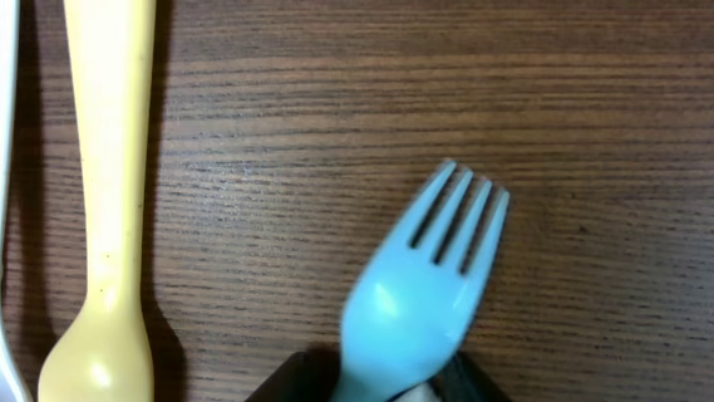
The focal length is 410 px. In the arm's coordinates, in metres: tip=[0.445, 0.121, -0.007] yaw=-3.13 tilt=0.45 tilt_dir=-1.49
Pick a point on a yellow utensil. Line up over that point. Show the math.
Yellow utensil: pixel (108, 189)
Going straight down, the gripper lands at: (379, 371)
Offset right in the picture ≈ -0.065 m
Offset up in the picture ≈ 0.043 m
Picture right, in the arm's axes = (cos(yaw), sin(yaw)) = (cos(-3.13), sin(-3.13)) = (-1.000, -0.012)
Picture up, in the arm's axes = (-sin(yaw), cos(yaw)) = (0.012, -1.000)
Move = offset right · picture right + offset up · picture up = -0.065 · (-1.000, -0.012) + 0.043 · (0.012, -1.000) = (0.066, -0.042) m
Target = tip + move = (0.445, 0.121) + (0.066, -0.042) = (0.511, 0.079) m
Distance to move = √(0.066² + (-0.042)²) = 0.078 m
Lined up to begin with (within 0.02 m)? 0.078 ≥ 0.02, so no
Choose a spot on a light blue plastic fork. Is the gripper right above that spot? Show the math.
Light blue plastic fork: pixel (422, 283)
Going straight down, the gripper lands at: (379, 371)
Offset right in the picture ≈ 0.010 m
Offset up in the picture ≈ 0.021 m
Picture right, in the arm's axes = (cos(yaw), sin(yaw)) = (cos(-3.13), sin(-3.13)) = (-1.000, -0.012)
Picture up, in the arm's axes = (-sin(yaw), cos(yaw)) = (0.012, -1.000)
Move = offset right · picture right + offset up · picture up = 0.010 · (-1.000, -0.012) + 0.021 · (0.012, -1.000) = (-0.010, -0.021) m
Target = tip + move = (0.445, 0.121) + (-0.010, -0.021) = (0.435, 0.100) m
Distance to move = √((-0.010)² + (-0.021)²) = 0.023 m
Lined up (within 0.02 m)? 0.023 ≥ 0.02, so no
